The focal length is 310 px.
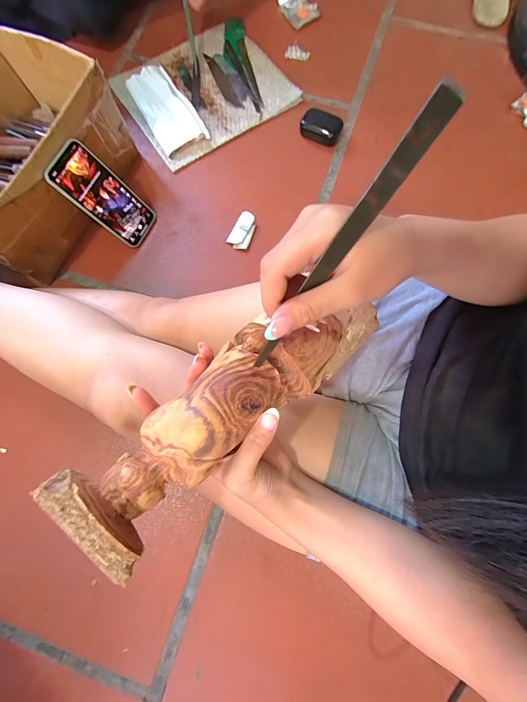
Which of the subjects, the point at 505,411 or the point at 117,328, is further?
the point at 117,328

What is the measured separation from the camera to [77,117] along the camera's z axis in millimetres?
460

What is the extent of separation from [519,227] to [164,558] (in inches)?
22.66

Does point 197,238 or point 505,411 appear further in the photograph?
point 197,238

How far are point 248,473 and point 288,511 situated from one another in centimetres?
6.6

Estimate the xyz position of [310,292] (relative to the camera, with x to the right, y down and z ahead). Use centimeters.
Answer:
(2.9, -3.7, 19.1)

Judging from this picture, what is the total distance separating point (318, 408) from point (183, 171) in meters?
0.529

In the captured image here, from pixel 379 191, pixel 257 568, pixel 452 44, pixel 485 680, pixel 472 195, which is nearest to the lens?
pixel 379 191

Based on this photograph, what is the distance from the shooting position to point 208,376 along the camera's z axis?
24.1 cm

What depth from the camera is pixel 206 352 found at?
27.2 cm

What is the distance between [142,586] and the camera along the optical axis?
42.9 cm

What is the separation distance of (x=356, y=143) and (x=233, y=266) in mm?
360

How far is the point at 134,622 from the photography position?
0.419m

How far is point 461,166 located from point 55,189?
72.2 centimetres

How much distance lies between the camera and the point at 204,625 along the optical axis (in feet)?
1.361

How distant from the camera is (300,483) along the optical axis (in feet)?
0.938

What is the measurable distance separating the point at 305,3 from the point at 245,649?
1197 mm

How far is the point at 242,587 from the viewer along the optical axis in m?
0.428

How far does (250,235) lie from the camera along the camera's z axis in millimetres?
547

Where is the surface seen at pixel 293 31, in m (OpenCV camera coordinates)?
(0.067, -0.709, 0.678)

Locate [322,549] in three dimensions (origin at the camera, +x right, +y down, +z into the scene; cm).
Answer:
(5.1, 17.2, 26.4)

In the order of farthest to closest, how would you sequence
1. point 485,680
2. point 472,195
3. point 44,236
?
point 472,195, point 44,236, point 485,680

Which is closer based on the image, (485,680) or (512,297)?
(485,680)
